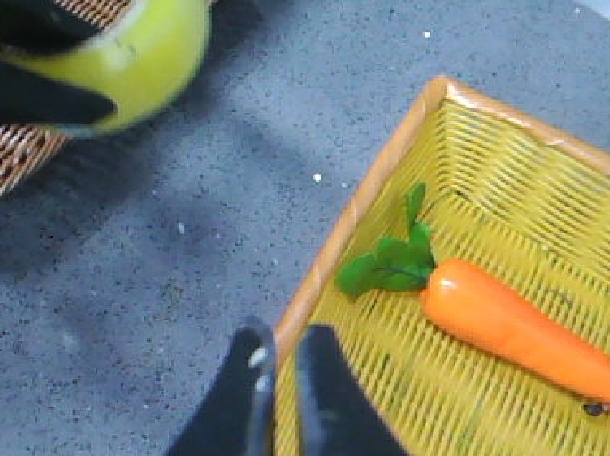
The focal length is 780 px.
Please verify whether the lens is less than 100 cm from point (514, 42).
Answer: yep
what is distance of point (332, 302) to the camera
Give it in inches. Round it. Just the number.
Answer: 17
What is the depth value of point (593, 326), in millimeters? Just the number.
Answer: 480
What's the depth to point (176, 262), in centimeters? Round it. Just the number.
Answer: 47
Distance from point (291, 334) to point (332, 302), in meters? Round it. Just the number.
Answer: 0.04
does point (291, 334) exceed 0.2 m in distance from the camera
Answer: yep
